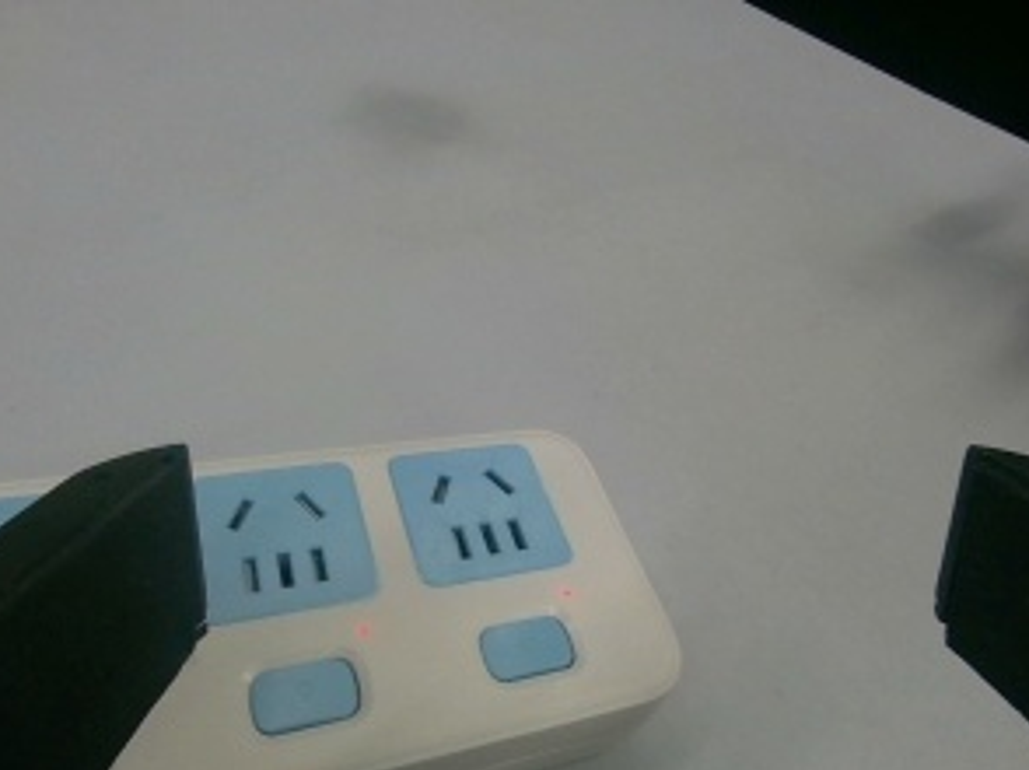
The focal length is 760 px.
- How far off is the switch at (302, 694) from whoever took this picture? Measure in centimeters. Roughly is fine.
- 13 cm
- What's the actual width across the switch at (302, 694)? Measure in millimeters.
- 10 mm
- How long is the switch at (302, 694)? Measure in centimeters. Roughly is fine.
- 2 cm
